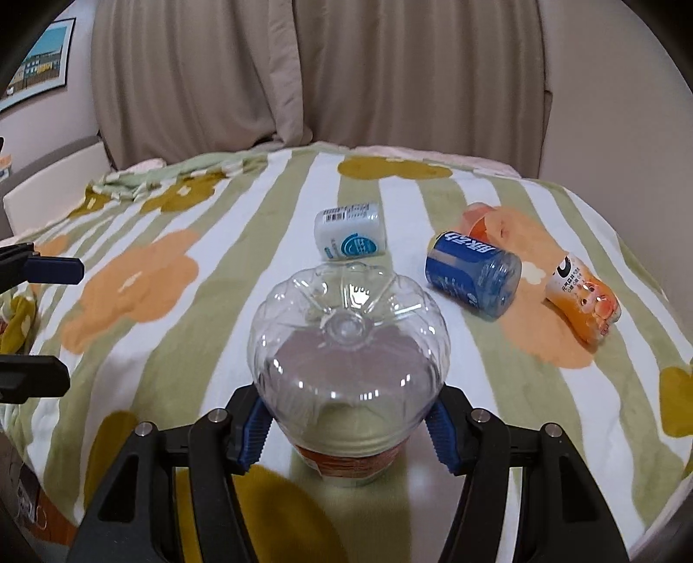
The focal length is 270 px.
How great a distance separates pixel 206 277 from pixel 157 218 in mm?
348

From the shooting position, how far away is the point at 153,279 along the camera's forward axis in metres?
0.289

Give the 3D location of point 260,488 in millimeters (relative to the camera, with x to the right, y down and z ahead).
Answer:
(-51, 113, 120)

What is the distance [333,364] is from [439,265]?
170mm

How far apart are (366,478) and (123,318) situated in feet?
1.011

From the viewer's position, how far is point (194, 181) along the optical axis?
610 mm

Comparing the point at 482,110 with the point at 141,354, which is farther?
the point at 482,110

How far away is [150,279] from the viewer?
0.289 m

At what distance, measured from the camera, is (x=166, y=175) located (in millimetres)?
673

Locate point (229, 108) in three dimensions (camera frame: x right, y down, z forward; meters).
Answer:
(-0.436, -0.678, 0.729)

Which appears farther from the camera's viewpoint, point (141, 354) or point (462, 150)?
point (462, 150)

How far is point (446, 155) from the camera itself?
75.9 cm

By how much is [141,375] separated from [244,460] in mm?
195

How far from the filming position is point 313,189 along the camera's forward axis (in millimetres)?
439

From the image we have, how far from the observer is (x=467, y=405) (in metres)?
0.080

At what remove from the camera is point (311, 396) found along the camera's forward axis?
0.233ft

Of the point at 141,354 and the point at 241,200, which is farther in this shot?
the point at 241,200

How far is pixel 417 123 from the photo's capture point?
0.777 m

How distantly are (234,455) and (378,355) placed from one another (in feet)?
0.173

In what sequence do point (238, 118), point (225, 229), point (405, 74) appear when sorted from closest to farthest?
point (225, 229) < point (405, 74) < point (238, 118)

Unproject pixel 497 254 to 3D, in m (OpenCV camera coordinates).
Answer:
(0.120, -0.032, 0.192)

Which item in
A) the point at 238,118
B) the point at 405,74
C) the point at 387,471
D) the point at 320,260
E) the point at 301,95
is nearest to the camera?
the point at 387,471

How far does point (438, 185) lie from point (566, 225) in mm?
214
